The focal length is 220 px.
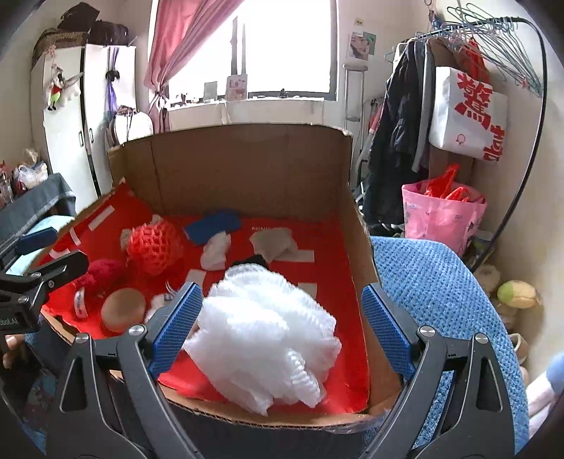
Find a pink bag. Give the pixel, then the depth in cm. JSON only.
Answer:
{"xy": [440, 215], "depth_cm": 56.1}

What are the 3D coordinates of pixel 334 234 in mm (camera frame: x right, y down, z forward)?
(70, 11, 275)

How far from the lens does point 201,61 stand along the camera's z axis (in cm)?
145.4

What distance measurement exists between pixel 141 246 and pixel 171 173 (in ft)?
0.52

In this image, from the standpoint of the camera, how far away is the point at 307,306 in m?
0.12

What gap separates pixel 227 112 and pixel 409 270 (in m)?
1.79

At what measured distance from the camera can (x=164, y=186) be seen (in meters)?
0.31

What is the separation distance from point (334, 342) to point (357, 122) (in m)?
1.68

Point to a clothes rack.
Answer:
(544,76)

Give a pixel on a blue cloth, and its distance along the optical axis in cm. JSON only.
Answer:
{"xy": [213, 226], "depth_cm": 28.9}

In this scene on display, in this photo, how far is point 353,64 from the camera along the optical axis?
1.24 m

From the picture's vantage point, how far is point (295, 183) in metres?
0.29

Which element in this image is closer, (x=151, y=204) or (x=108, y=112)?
(x=151, y=204)

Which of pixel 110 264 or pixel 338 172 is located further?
pixel 338 172

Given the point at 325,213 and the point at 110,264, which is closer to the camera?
the point at 110,264

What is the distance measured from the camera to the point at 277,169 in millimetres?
279

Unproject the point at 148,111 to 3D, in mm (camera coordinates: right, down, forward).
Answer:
(-1259, -1097, 1593)

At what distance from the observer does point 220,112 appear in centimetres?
160.7

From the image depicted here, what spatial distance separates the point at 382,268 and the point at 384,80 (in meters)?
1.65

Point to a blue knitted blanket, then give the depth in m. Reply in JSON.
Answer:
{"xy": [437, 282], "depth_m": 0.208}

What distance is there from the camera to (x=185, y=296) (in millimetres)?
93
